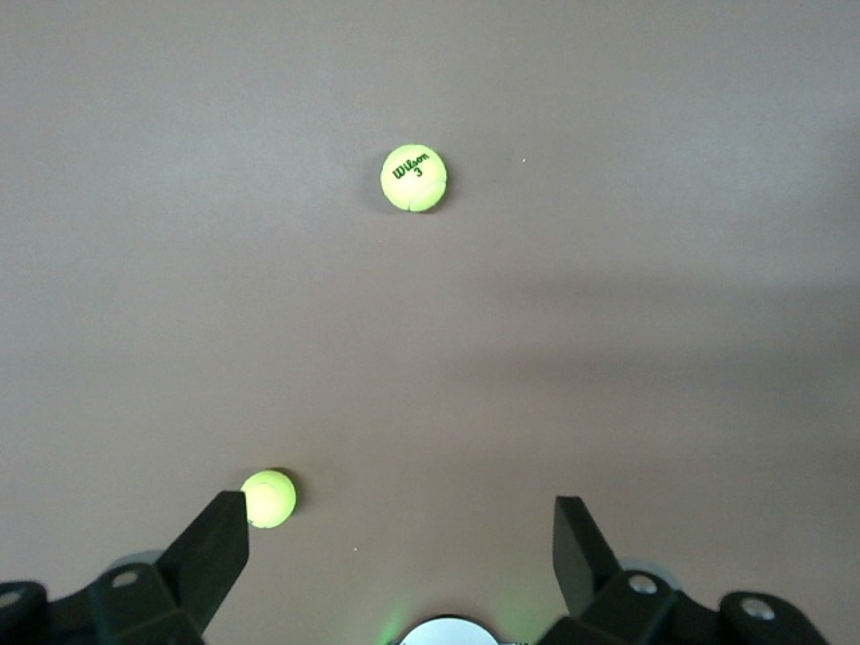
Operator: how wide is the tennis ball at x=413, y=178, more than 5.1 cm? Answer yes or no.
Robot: Yes.
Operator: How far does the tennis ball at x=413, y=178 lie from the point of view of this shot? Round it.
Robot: 21 in.
